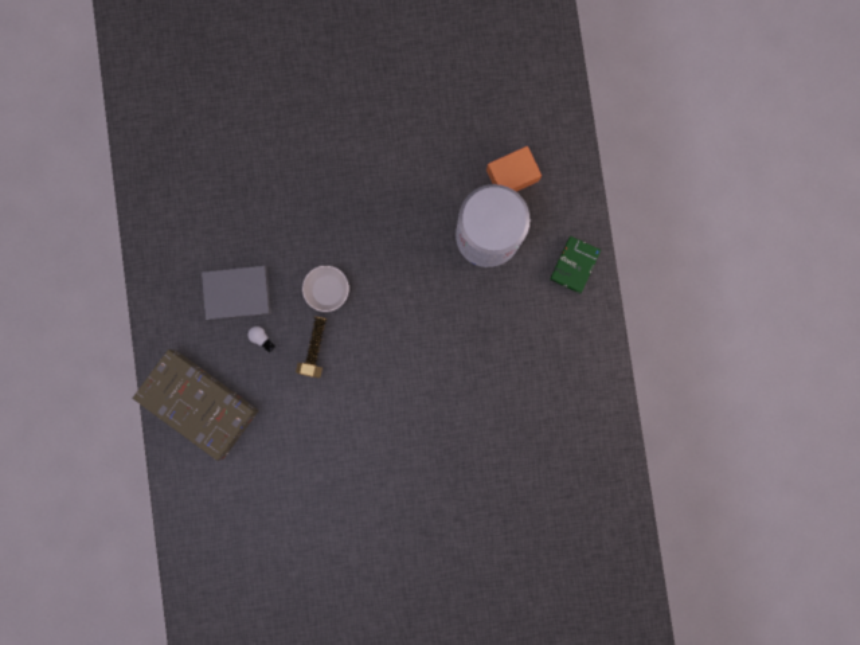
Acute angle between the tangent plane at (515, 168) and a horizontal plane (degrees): 0
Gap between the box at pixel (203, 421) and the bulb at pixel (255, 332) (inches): 2.3
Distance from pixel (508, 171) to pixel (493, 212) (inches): 4.1
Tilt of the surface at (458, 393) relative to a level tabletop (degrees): 0
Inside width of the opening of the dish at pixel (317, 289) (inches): 1.9
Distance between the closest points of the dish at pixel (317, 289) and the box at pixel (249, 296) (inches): 1.6
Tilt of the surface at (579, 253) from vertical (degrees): 90
